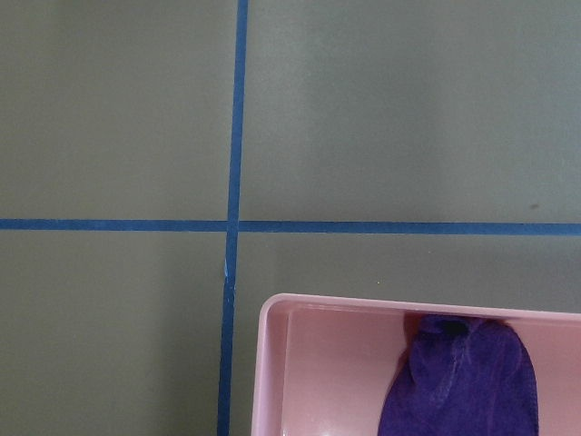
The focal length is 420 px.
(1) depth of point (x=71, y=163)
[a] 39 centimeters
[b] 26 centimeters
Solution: [a] 39 centimeters
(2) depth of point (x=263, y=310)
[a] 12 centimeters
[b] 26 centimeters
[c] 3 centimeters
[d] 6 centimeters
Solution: [b] 26 centimeters
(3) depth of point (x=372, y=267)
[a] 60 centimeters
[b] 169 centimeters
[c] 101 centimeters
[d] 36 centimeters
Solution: [d] 36 centimeters
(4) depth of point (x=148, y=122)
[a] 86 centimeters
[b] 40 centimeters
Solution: [b] 40 centimeters
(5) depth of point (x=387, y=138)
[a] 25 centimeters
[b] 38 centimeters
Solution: [b] 38 centimeters
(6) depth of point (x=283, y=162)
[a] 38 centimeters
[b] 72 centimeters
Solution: [a] 38 centimeters
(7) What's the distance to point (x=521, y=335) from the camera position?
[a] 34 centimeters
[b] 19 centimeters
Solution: [a] 34 centimeters
